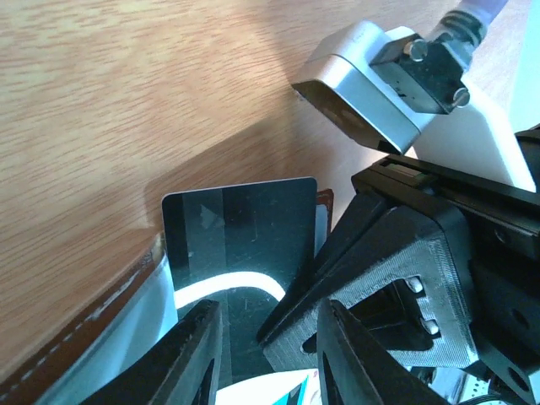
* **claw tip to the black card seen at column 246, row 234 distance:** 3.4 centimeters
